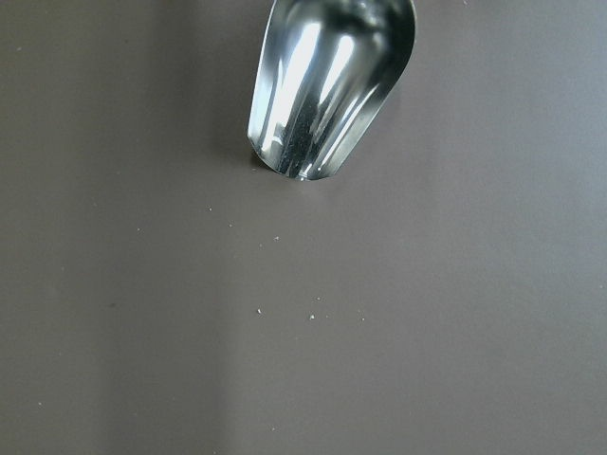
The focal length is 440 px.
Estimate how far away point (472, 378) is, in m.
0.34
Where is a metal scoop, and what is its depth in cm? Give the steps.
Position in the image: (336, 56)
Edge pixels: (258, 73), (386, 95)
Size in the image = sqrt((386 - 258)^2 + (95 - 73)^2) = 130 px
Actual size ≈ 9.2 cm
Distance from the camera = focal length * actual size / size in the image = 440 * 9.2 / 130 = 31.1 cm
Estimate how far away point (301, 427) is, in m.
0.33
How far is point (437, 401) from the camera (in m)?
0.33
